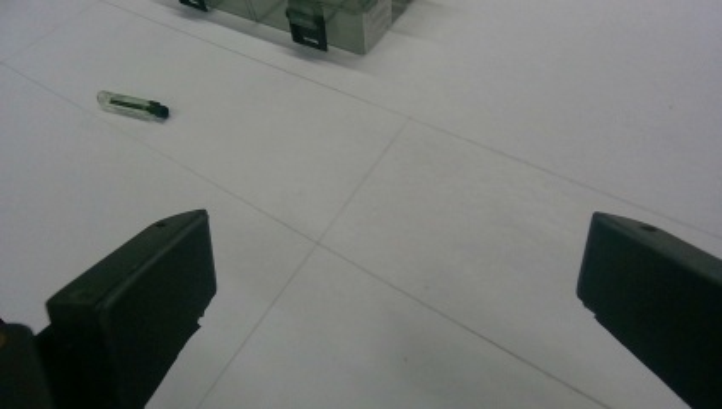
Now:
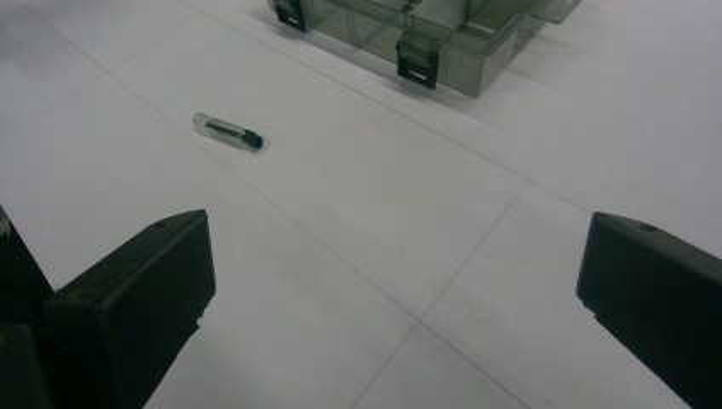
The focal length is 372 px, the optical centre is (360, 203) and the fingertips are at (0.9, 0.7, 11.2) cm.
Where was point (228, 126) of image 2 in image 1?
[133, 101]
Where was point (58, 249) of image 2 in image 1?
out of view
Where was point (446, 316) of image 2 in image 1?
[341, 235]
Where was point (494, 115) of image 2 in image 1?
[380, 68]
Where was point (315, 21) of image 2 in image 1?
[216, 2]
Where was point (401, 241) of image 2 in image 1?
[299, 180]
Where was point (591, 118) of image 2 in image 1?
[461, 63]
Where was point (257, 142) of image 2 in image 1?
[163, 112]
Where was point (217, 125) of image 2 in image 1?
[121, 101]
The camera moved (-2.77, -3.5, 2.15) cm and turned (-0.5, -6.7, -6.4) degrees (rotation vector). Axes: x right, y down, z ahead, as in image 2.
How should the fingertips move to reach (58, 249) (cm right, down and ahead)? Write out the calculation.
Same point in image 1: out of view, so can't triangulate
Depth by eye ≈ 20.9 cm
Right of the camera ≈ -17.2 cm
Down from the camera ≈ 2.6 cm
From the fingertips = (right, down, depth) - fingertips = (-17.2, 2.6, 20.9) - (0.9, 0.7, 11.2) = (-18.1, 1.9, 9.7) cm
Between the fingers? no
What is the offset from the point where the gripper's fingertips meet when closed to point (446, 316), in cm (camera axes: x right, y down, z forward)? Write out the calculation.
Same point in image 1: (341, 235)
Lens distortion: small
With the camera's turn undone = (341, 235) rotated by (0.5, 6.7, 6.4) degrees = (381, 232)
Parallax in y = 232 - 316 = -84 px
Pixels from centre = 232 - 203 = 29 px
Depth = (focal length × move down - pixels from centre × move ahead) / parallax = (372 × (-3.5) - 29 × 2.15) / (-84) = (-1302 - 62.35) / (-84) = -1364.35 / (-84) = 16.2 cm
Right of the camera = (x - centre x) × depth / focal length = (446 - 360) × 16.2 / 372 = 3.7 cm
Down from the camera = (y - centre y) × depth / focal length = (316 - 203) × 16.2 / 372 = 4.9 cm
From the fingertips = (right, down, depth) - fingertips = (3.7, 4.9, 16.2) - (0.9, 0.7, 11.2) = (2.8, 4.2, 5.0) cm
Between the fingers? no
